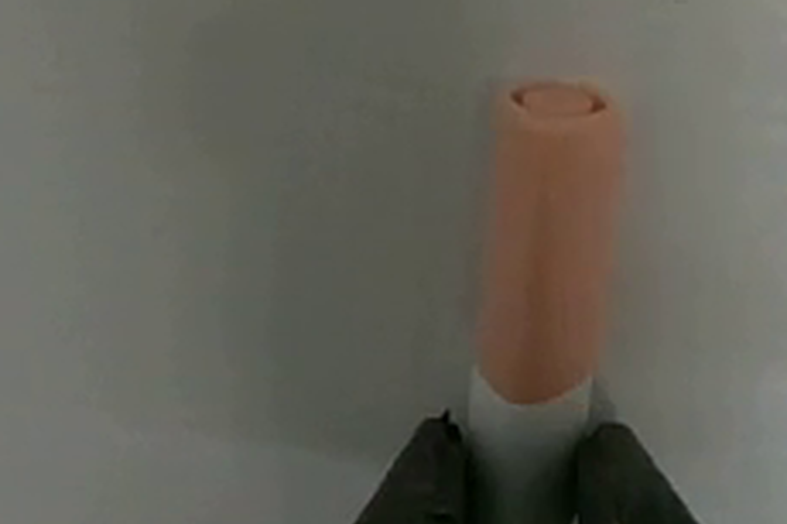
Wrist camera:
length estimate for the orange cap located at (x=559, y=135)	3 cm.
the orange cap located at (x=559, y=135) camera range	13 cm.
